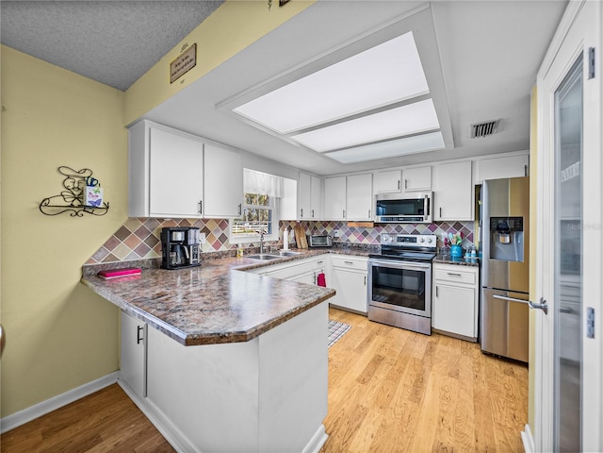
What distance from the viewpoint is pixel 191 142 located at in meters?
2.20

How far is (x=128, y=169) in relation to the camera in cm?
209

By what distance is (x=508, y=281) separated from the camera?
7.50ft

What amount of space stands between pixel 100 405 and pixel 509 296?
138 inches

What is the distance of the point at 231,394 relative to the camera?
1.12m

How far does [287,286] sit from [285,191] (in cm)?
228

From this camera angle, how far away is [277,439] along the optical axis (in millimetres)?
1134

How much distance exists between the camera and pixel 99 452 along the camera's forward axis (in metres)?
1.42

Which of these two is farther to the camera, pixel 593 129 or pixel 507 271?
pixel 507 271

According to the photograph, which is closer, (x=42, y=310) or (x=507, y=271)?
(x=42, y=310)

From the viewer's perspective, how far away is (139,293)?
1.44 meters

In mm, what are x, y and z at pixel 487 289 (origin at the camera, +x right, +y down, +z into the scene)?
(1828, 616, 2400)

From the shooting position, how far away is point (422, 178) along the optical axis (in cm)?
327

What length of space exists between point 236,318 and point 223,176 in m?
1.79

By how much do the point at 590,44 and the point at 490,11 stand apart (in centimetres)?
37

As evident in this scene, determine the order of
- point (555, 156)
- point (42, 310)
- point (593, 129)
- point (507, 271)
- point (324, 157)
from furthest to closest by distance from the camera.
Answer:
point (324, 157) > point (507, 271) > point (42, 310) > point (555, 156) > point (593, 129)

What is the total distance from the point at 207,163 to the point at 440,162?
281 cm

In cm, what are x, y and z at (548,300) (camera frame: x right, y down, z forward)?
(115, 35, 114)

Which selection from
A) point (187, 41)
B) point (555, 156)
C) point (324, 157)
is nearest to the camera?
point (555, 156)

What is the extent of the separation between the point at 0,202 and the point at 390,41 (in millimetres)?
2413

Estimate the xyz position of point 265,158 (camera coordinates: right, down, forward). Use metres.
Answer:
(-0.46, -0.86, 3.06)

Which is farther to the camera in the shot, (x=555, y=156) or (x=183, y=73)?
(x=183, y=73)

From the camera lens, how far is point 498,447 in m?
1.42
